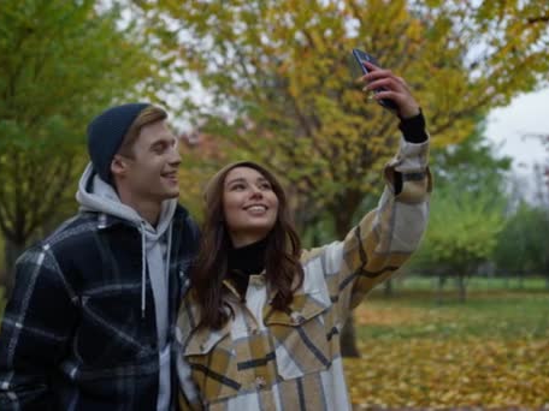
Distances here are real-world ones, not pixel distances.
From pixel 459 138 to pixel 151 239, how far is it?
6901mm

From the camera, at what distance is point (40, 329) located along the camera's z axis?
6.29 ft

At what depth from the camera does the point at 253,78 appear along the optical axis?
813cm

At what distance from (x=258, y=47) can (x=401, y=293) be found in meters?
23.0

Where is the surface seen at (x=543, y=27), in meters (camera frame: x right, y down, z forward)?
(2.73, -1.81, 6.16)

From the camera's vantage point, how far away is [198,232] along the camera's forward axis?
2391 millimetres

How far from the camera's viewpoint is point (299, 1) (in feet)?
20.5

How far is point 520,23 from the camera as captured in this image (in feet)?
19.2

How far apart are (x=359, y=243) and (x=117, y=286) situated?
2.72 feet

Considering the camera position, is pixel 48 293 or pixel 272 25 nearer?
pixel 48 293

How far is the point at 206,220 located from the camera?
2258 millimetres

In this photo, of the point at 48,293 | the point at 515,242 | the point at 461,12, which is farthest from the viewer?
the point at 515,242

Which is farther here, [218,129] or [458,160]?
[458,160]

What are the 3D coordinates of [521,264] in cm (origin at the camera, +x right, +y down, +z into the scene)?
(1236, 298, 3038)

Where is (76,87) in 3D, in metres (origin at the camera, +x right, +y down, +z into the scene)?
(-2.70, -1.62, 8.30)

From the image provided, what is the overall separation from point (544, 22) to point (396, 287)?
3155 cm

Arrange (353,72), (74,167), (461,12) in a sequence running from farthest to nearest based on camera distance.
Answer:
(74,167) → (353,72) → (461,12)

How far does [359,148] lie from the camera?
8068mm

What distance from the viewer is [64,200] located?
1305 cm

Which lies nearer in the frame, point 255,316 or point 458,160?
point 255,316

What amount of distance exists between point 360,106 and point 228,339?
19.6ft

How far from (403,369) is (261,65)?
14.7ft

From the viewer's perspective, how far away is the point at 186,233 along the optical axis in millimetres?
2331
